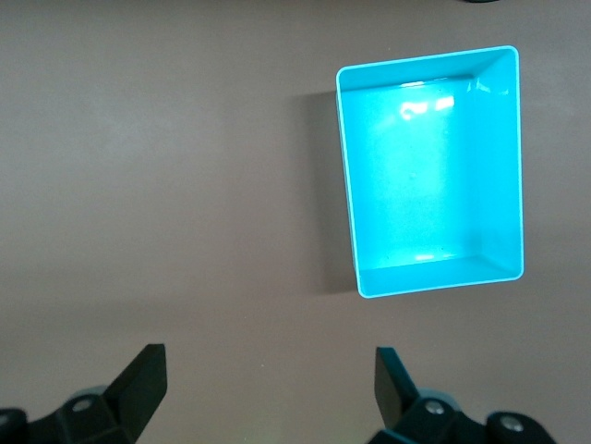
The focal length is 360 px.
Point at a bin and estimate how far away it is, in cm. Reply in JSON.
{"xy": [429, 171], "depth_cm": 58.8}
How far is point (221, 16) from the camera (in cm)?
54.9
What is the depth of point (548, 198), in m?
0.59
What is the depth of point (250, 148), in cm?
58.2
